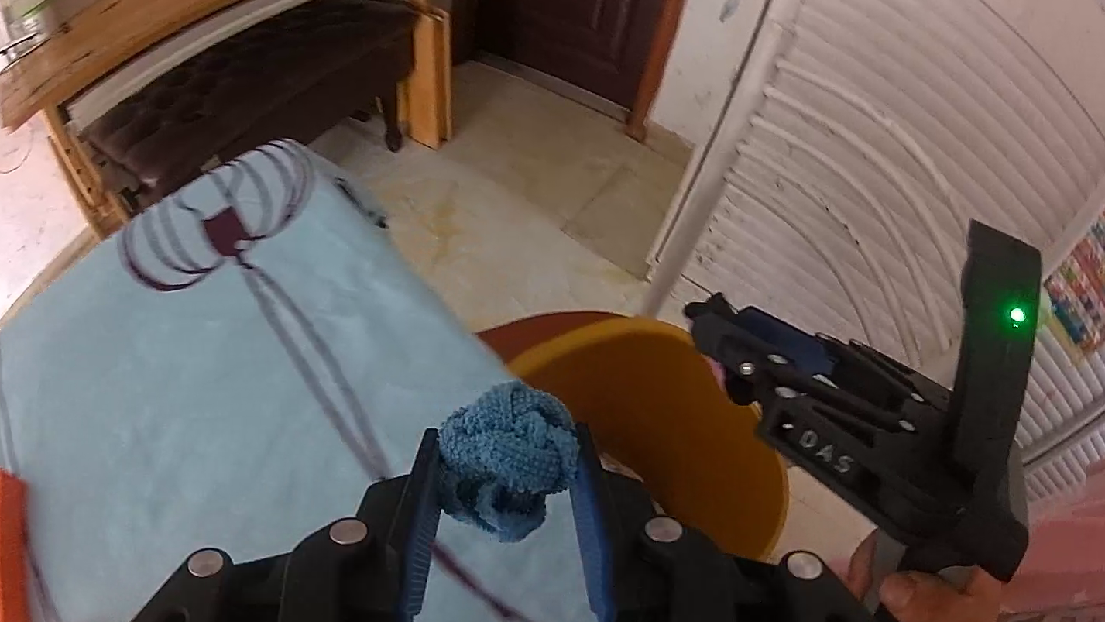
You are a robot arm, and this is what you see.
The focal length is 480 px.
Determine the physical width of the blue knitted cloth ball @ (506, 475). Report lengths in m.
Approx. 0.038 m
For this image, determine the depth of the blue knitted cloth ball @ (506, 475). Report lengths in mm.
Approx. 101 mm
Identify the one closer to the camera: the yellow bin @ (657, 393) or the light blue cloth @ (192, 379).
The light blue cloth
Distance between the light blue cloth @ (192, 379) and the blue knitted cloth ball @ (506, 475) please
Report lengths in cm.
Approx. 18.6 cm
